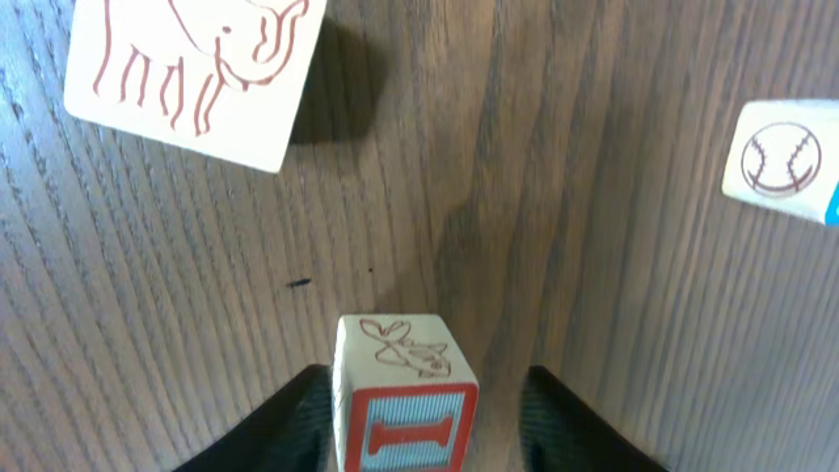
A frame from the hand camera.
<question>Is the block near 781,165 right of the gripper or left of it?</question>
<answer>right</answer>
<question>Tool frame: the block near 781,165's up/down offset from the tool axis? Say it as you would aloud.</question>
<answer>thirty-eight millimetres up</answer>
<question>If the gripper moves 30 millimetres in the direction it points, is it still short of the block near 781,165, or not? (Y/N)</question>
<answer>Y</answer>
